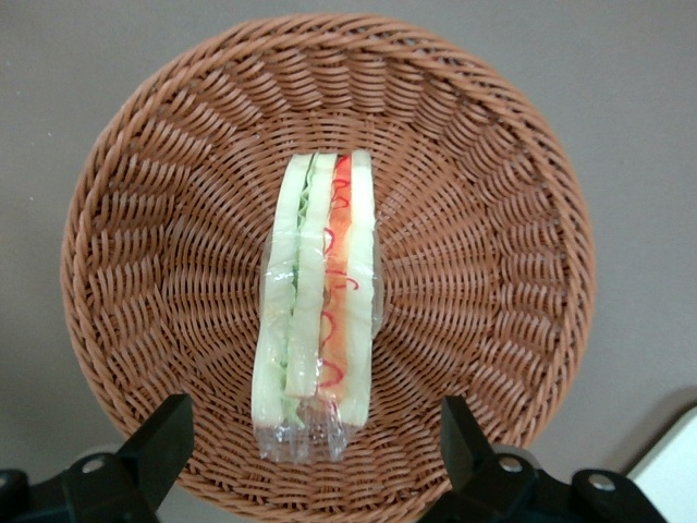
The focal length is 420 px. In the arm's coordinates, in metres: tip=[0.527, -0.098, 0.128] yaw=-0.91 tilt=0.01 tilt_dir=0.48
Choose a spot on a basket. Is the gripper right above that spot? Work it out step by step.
Basket: pixel (490, 196)
Going straight down, the gripper lands at: (320, 401)
Gap right in the image ≈ 0.099 m
Gap up in the image ≈ 0.079 m
Image right, in the arm's axes = (cos(yaw), sin(yaw)) = (cos(-0.91), sin(-0.91)) = (0.614, -0.790)
Image up, in the arm's axes = (-sin(yaw), cos(yaw)) = (0.790, 0.614)
Move = gap right × image right + gap up × image up = 0.099 × (0.614, -0.790) + 0.079 × (0.790, 0.614) = (0.123, -0.030) m
New position = tip + move = (0.527, -0.098) + (0.123, -0.030) = (0.650, -0.128) m
Length of the move = √(0.123² + (-0.030)²) = 0.127 m
Lined up (within 0.02 m)? 0.127 ≥ 0.02, so no
